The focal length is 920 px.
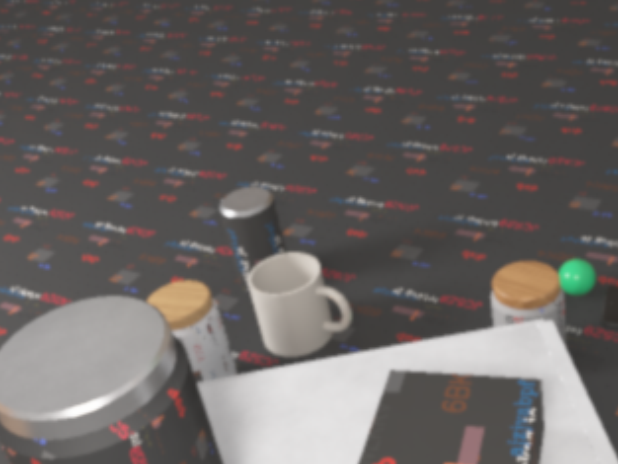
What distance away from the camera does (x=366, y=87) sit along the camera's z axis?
1.627 meters

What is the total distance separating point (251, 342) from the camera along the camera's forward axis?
41.98 inches

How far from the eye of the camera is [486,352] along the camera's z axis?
1.802 feet

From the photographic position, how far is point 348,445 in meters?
0.506

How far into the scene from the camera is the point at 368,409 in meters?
0.527

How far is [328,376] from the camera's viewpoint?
0.558 metres

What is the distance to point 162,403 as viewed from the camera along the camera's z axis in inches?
15.36
